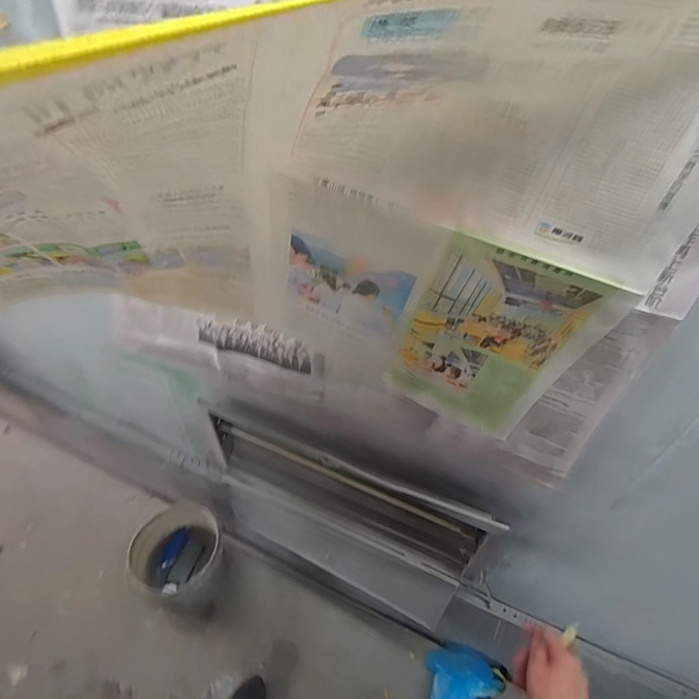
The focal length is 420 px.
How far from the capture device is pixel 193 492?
1492mm

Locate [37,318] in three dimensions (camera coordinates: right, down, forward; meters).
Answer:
(-1.077, -0.108, 1.442)

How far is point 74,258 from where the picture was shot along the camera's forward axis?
497mm

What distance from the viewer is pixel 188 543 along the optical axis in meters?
1.462

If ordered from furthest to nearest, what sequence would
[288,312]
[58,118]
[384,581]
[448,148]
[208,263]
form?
[384,581]
[288,312]
[208,263]
[448,148]
[58,118]

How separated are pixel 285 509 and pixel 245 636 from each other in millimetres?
570

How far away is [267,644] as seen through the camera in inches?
54.51

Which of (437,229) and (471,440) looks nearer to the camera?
(437,229)

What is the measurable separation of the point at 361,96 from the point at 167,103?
144 millimetres

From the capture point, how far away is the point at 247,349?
70.1cm

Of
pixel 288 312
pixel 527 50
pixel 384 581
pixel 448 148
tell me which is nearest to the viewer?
pixel 527 50

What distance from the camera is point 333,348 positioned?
2.037 feet

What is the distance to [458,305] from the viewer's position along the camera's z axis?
18.51 inches

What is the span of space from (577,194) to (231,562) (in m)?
1.574

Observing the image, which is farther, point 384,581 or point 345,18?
point 384,581

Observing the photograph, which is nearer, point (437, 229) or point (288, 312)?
point (437, 229)

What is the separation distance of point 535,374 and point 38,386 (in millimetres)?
1824

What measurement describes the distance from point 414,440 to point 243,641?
1123 mm

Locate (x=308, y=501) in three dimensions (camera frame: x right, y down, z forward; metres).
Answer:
(-0.111, 0.418, 1.149)

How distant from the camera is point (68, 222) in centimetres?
40.3

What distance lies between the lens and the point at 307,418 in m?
0.911

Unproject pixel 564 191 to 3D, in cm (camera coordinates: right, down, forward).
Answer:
(19.8, -14.5, 38.3)

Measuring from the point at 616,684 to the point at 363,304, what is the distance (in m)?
1.464
